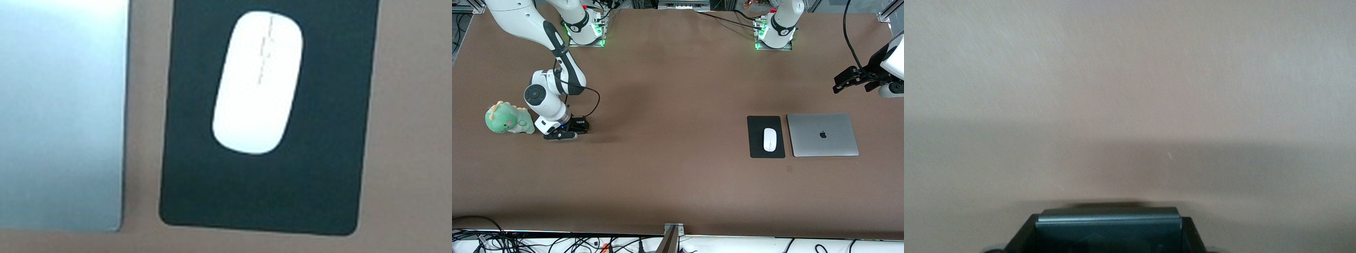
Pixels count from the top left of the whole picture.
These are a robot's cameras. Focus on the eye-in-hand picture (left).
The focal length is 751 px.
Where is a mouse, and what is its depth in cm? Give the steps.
Pixel: (259, 84)
Edges: (243, 151), (273, 15)
Span in pixels = √((273 − 243)² + (151 − 15)²) = 139 px
Real span ≈ 11.2 cm
Distance = focal length × real span / span in pixels = 751 × 11.2 / 139 = 60.5 cm
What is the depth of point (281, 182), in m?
0.615
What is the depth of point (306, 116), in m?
0.608
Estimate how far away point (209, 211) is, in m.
0.618
